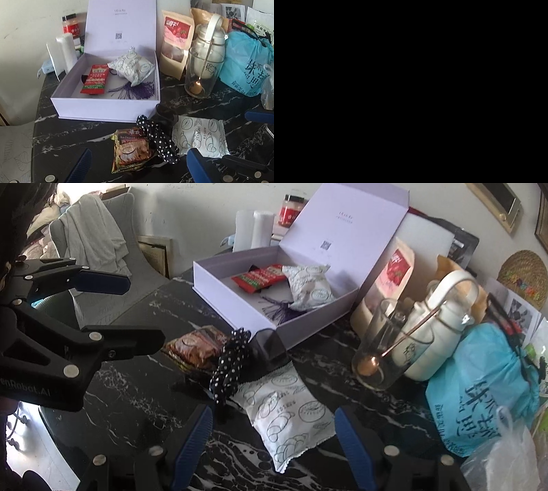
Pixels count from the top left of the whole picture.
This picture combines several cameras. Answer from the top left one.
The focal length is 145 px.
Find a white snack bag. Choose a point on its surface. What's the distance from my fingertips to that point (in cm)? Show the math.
Where the fingertips would meet: pixel (139, 145), depth ≈ 13.1 cm
White snack bag: pixel (133, 66), depth ≈ 34.2 cm
Ahead = object depth − fingertip depth = 34.2 − 13.1 = 21.1 cm
Right of the fingertips ≈ -1.5 cm
Down from the fingertips ≈ -13.4 cm
Total distance = √(ahead² + right² + down²) = √(21.1² + (-1.5)² + (-13.4)²) = 25.0 cm
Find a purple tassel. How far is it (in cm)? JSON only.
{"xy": [139, 92], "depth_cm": 35.2}
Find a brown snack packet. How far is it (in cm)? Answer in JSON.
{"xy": [131, 152], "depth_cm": 19.9}
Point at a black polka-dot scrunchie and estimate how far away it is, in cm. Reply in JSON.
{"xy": [160, 138], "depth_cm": 21.7}
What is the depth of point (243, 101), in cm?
34.7
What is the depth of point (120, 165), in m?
0.191
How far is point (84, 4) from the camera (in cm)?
46.8
